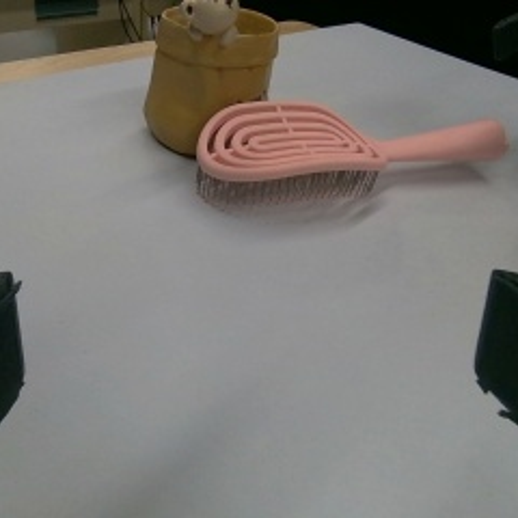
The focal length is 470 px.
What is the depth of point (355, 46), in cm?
56.3
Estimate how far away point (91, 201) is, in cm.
26.5
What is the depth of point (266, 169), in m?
0.256
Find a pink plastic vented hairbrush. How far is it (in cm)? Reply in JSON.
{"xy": [283, 154], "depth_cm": 26.6}
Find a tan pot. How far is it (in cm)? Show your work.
Pixel: (210, 76)
Opposite edges: (155, 71), (265, 90)
Apparent size = sqrt((265 - 155)**2 + (90 - 71)**2) = 112 px
Actual size ~ 7.2 cm
Depth = focal length * actual size / apparent size = 470 * 7.2 / 112 = 30.2 cm
